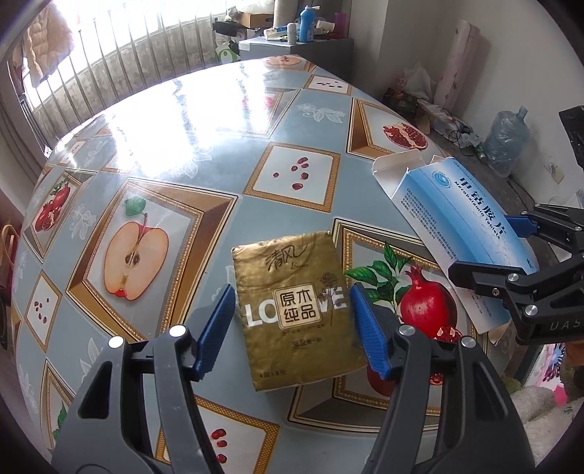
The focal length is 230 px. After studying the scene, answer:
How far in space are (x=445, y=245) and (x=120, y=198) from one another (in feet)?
0.901

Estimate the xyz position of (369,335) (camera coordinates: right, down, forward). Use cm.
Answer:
(3.1, 4.3, 8.3)

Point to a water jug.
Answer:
(507, 138)

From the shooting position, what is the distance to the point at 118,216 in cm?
15.6

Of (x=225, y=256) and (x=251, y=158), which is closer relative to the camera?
(x=225, y=256)

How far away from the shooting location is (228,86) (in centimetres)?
28.1

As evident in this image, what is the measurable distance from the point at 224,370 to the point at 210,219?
0.103 m

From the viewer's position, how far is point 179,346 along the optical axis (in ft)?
0.213

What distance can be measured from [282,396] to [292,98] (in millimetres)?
303

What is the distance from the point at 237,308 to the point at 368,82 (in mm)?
1471

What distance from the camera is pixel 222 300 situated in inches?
3.93

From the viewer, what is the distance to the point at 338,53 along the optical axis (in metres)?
0.911

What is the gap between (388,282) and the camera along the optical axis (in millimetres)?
132

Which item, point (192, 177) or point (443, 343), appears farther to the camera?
point (192, 177)

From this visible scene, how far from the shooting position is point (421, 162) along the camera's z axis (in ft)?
0.615

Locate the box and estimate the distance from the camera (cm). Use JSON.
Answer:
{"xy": [456, 218], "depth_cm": 12.2}

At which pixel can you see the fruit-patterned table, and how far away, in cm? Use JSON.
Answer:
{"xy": [182, 153], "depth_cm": 19.5}

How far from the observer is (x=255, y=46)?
774 millimetres

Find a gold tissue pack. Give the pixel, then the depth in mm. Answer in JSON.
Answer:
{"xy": [297, 310], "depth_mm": 96}

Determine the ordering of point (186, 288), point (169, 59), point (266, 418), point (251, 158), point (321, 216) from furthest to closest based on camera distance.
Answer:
point (169, 59)
point (251, 158)
point (321, 216)
point (186, 288)
point (266, 418)

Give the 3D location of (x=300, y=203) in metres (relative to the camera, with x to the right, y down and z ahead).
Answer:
(0.005, -0.021, 0.163)
